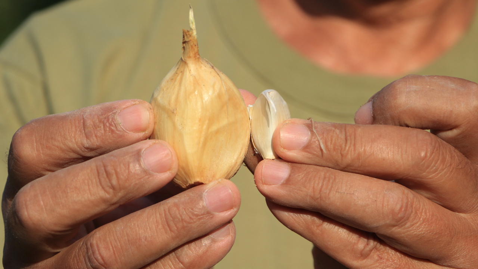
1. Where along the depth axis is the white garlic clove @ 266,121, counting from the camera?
199 mm.
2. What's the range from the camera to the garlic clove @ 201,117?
189 mm.
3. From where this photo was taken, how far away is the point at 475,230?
199 mm.
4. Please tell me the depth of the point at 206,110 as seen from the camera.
189 mm.
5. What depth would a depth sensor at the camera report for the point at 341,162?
190 mm.
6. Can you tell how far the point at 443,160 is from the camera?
186 mm.
